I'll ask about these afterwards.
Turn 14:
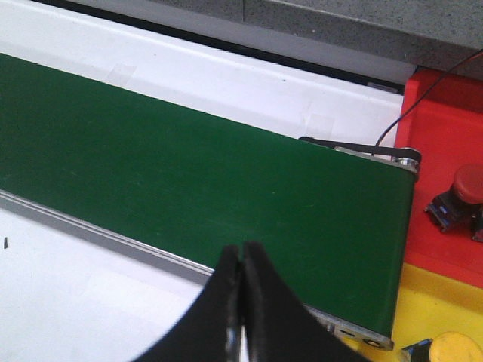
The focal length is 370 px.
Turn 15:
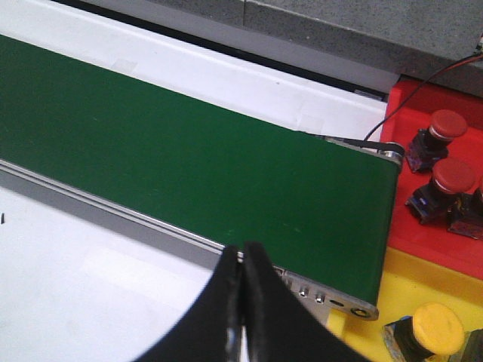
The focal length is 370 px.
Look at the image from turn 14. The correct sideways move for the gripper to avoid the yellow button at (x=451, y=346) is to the left.
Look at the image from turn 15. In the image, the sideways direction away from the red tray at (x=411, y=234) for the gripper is left.
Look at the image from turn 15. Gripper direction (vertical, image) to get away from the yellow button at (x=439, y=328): up.
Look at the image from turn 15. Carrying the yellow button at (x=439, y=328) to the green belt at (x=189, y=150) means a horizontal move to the left in the frame.
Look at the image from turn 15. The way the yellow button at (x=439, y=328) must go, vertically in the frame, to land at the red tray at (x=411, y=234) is up.
